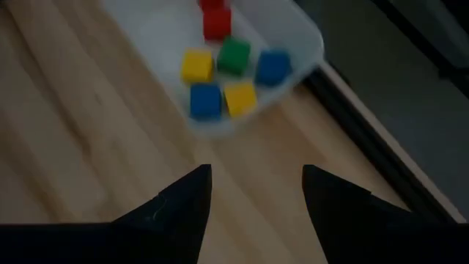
Would an arrow drawn from the gripper pointing toward the small blue cube seen at 206,94 aim to the left or right?
Left
After mirroring the image top-to-bottom, which would appear higher, the small blue cube seen at 206,94 or the red block seen at 217,17?
The small blue cube
To bring the small blue cube seen at 206,94 within the gripper's grasp, should the gripper travel toward the camera image's right side?
No
